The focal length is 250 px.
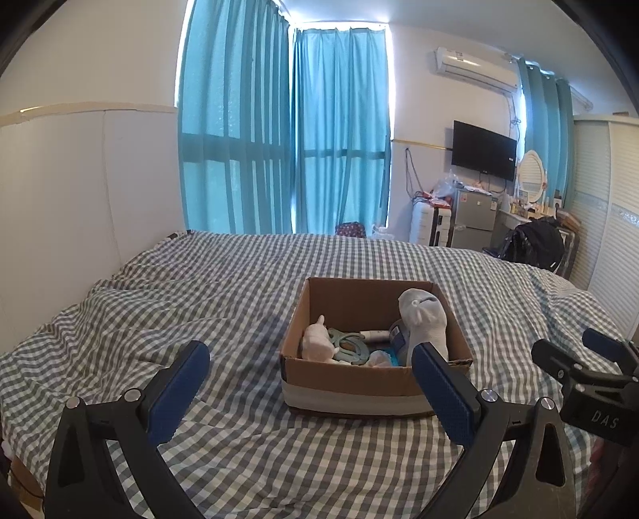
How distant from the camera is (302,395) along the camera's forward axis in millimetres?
252

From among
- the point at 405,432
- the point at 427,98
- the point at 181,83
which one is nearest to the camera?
the point at 405,432

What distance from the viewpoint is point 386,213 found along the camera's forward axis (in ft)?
7.349

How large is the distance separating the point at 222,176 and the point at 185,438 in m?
1.188

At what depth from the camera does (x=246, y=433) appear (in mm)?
246

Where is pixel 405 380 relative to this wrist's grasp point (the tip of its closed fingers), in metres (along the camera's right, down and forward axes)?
(0.099, 0.076, 0.092)

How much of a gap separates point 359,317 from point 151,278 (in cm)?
50.4

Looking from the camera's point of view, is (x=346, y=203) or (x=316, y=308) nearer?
(x=316, y=308)

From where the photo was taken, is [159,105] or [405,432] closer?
[405,432]

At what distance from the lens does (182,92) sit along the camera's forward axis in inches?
26.12

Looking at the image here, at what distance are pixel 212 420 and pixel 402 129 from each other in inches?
94.24

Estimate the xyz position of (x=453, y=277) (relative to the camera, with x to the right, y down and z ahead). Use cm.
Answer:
(35.3, 1.0, 53.0)

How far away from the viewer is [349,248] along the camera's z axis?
2.257 feet

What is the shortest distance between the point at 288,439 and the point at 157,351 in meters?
0.249

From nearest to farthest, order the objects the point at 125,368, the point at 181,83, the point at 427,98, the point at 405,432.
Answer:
the point at 405,432, the point at 125,368, the point at 181,83, the point at 427,98

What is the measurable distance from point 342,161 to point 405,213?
78.3cm

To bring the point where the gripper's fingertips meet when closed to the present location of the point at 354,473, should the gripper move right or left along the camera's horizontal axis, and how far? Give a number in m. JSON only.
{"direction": "right", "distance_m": 0.048}

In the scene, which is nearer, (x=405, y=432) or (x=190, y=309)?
(x=405, y=432)

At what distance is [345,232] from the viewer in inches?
91.29

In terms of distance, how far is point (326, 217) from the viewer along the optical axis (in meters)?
2.434

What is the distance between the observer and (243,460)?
0.209 meters

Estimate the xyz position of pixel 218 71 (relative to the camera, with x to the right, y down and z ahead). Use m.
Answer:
(-0.456, -1.009, 0.854)

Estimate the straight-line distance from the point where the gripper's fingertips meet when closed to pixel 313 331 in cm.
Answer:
20.9

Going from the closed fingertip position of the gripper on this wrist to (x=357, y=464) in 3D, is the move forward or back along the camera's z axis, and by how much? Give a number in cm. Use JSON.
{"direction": "forward", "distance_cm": 7.6}

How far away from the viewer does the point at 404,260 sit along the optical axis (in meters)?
0.622

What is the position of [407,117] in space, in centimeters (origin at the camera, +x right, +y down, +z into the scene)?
(88.9, -142.0, 178.2)

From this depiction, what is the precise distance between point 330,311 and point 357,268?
0.215 metres
